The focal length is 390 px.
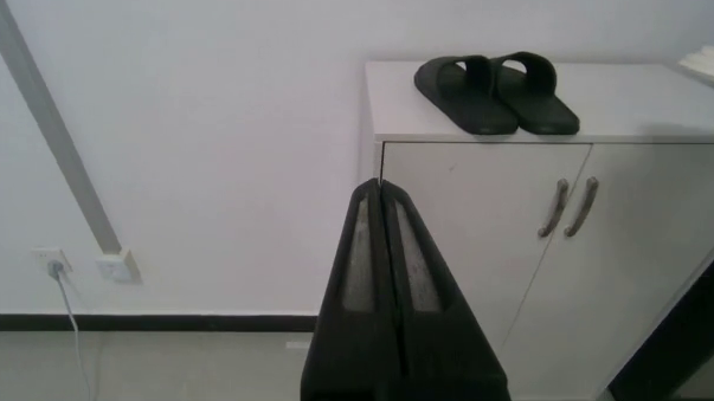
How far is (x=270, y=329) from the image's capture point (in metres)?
0.919

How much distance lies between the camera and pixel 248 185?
27.18 inches

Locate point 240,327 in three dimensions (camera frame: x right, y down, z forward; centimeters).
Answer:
(-27.9, 30.4, 90.9)

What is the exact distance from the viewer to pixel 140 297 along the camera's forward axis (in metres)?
0.849

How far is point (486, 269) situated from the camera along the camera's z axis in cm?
49.7

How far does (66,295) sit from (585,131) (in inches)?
40.43

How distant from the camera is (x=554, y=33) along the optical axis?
578 mm

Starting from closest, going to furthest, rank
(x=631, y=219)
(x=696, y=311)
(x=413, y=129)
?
(x=413, y=129) < (x=631, y=219) < (x=696, y=311)

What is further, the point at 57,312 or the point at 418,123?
the point at 57,312

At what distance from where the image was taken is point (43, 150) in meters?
0.625

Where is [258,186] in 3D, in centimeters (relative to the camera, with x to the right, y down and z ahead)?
(-17.8, -2.6, 69.2)

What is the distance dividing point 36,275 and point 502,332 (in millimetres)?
934

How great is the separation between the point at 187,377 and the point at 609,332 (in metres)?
0.830

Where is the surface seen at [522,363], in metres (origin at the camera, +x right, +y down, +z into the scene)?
(0.280, 0.276, 0.645)

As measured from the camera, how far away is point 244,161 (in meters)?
0.661

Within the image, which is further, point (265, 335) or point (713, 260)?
point (265, 335)

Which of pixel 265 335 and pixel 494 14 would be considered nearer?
pixel 494 14

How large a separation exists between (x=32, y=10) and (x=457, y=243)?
64.4cm

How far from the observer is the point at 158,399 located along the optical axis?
0.788m

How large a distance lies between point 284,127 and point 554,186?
40.7 centimetres

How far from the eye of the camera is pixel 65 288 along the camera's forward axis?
819 millimetres

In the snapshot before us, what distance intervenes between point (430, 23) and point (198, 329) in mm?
824

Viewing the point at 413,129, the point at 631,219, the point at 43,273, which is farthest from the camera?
the point at 43,273
